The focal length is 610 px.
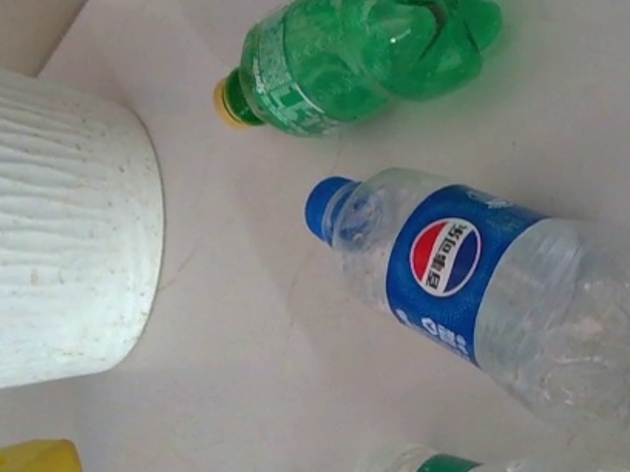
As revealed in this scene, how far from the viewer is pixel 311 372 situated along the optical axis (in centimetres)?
31.8

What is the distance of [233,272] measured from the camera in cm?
37.5

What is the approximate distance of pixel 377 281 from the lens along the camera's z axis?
214mm

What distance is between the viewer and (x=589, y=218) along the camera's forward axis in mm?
213

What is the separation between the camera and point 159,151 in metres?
0.453

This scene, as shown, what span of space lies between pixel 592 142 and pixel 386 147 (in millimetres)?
101

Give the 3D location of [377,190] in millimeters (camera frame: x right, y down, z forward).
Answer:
(24, -17, 225)

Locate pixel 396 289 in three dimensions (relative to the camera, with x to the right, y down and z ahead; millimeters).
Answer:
(28, 18, 207)

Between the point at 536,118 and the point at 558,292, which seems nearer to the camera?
the point at 558,292

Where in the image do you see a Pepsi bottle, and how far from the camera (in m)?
(501, 287), 0.175 m

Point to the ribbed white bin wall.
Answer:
[6,256]

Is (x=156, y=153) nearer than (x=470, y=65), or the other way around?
(x=470, y=65)

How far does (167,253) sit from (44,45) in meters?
0.362

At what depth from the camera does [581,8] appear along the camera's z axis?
22.2 centimetres

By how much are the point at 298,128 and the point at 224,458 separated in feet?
0.688

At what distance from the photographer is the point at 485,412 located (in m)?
0.239

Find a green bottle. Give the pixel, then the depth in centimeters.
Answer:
(362, 40), 22.3 centimeters

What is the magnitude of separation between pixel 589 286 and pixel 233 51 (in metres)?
0.293

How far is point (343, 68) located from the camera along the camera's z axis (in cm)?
24.0
